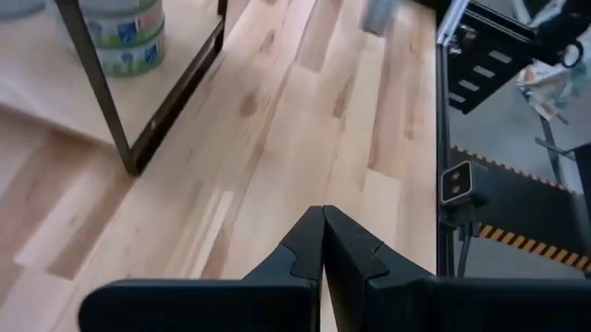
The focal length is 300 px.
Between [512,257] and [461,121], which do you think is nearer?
[512,257]

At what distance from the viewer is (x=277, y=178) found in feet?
1.017

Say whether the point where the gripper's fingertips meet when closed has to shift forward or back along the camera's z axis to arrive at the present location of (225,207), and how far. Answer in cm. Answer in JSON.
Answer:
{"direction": "forward", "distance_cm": 17.1}

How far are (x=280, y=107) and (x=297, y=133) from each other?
0.040m

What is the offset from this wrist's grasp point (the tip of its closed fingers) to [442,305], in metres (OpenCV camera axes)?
(0.007, -0.003, -0.075)

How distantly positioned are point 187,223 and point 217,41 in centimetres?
22.8

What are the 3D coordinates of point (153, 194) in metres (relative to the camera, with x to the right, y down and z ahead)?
(-0.129, 0.023, 0.267)

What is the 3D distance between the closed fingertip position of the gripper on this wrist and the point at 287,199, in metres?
0.194

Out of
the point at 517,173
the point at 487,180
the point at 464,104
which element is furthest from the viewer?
the point at 517,173

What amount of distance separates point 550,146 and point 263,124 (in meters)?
2.309

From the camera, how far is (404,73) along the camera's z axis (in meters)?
0.458

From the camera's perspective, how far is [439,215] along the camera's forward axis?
34.7cm

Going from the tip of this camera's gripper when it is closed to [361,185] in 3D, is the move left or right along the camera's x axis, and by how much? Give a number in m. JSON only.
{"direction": "right", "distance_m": 0.062}

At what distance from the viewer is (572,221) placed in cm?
160.9

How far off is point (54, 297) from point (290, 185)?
0.682ft

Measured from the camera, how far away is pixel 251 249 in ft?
0.882

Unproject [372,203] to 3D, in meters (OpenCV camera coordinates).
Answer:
(0.083, 0.038, 0.330)

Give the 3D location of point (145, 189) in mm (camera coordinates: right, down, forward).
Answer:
(-136, 19, 267)

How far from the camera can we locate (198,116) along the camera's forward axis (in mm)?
318

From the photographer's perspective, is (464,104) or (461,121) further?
(461,121)

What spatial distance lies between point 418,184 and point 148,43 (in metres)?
0.320

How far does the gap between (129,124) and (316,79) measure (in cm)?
23.6

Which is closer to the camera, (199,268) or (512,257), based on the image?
(199,268)

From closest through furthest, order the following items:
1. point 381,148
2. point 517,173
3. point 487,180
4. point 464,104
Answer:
point 487,180 → point 381,148 → point 464,104 → point 517,173

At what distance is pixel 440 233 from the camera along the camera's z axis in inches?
13.26

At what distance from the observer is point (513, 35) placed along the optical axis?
0.586 meters

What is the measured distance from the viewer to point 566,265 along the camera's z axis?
1529 mm
